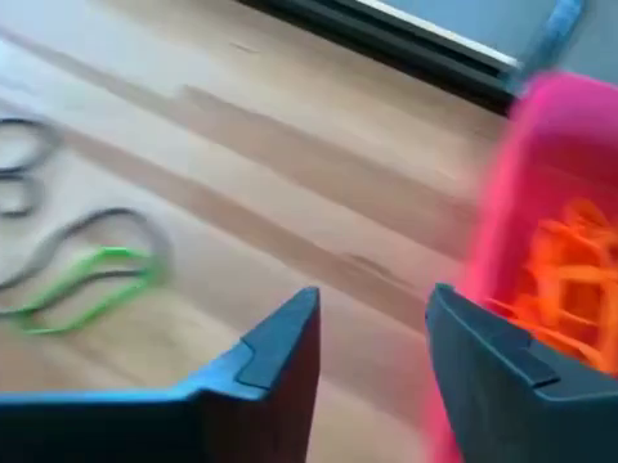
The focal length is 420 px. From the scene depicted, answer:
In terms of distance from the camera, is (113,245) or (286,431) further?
(113,245)

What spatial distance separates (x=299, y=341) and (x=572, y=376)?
4.3cm

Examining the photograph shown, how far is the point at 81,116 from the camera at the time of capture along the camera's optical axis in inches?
10.29

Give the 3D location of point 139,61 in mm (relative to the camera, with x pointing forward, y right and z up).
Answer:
(271, -106, 108)

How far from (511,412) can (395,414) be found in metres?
0.16

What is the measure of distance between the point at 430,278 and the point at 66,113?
0.776ft

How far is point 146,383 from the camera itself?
0.22 metres

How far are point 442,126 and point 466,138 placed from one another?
0.02 meters

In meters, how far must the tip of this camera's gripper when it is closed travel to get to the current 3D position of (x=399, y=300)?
0.12

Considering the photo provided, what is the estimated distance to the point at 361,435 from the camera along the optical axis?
0.663 ft

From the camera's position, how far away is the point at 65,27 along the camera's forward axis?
0.28 m

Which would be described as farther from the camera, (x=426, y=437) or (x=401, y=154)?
(x=401, y=154)

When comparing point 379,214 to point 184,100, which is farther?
point 184,100

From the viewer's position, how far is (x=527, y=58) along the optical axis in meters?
0.23

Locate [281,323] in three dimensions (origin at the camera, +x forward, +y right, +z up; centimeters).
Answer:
(8.1, -0.5, -1.8)

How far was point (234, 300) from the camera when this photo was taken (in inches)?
8.85

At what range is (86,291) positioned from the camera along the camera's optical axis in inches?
9.08

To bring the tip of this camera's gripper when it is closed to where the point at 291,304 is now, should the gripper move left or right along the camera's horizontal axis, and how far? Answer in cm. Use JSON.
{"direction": "left", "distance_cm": 2.3}

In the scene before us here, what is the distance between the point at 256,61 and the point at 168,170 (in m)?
0.09

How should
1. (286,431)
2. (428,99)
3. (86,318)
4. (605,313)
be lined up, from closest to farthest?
(286,431)
(605,313)
(86,318)
(428,99)

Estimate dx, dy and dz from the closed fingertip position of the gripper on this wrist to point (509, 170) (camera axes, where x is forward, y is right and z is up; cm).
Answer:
(6.5, 6.7, 4.5)

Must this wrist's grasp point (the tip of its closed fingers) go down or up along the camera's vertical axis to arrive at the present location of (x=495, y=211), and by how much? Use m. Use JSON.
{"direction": "up", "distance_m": 0.027}

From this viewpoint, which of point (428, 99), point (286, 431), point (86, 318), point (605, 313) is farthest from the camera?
point (428, 99)

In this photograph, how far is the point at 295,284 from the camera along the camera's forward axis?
22.5 cm

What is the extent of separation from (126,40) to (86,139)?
72mm

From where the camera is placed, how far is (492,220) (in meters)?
0.17

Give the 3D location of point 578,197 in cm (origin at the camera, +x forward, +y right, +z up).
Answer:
(22.2, 15.1, 1.9)
